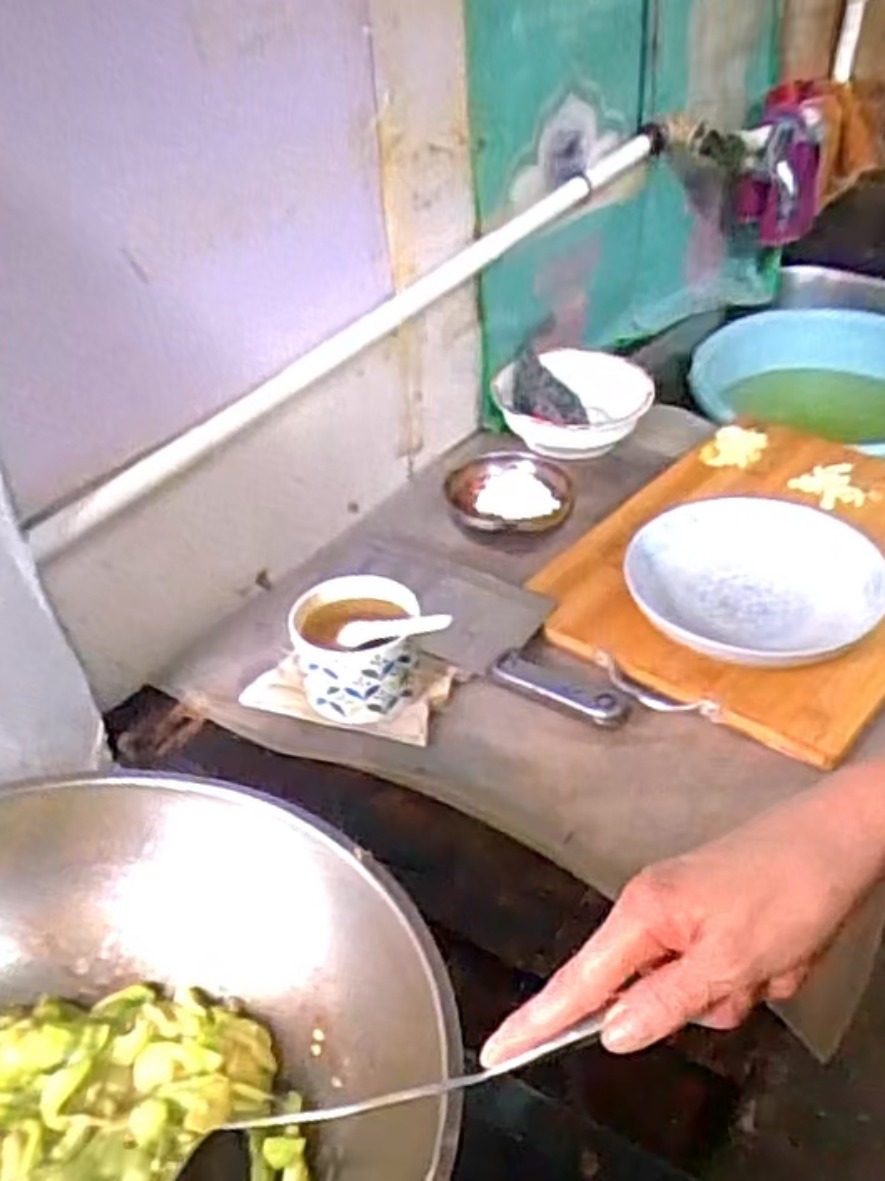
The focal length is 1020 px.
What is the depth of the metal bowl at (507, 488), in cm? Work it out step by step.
Opposite edges: (443, 493), (573, 493)
Real size ≈ 11.3 cm
Size in the image = 573 - 443 = 130 px
Distance = focal length × real size / size in the image = 1020 × 11.3 / 130 = 88.7 cm
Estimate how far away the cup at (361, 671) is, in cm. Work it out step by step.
Opposite edges: (353, 574), (353, 725)
Real size ≈ 10.7 cm
Size in the image = 725 - 574 = 151 px
Distance = focal length × real size / size in the image = 1020 × 10.7 / 151 = 72.3 cm
